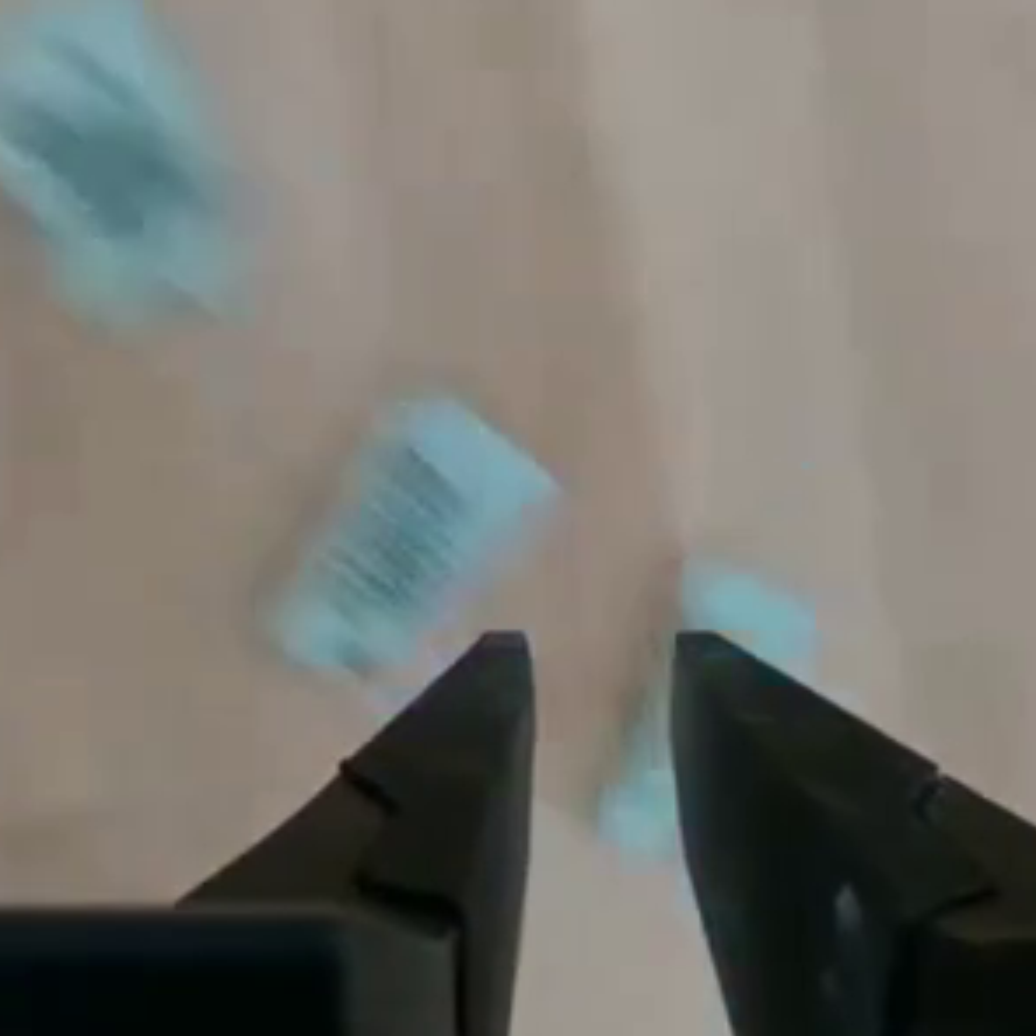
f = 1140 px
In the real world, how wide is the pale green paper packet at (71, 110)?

About 3 cm.

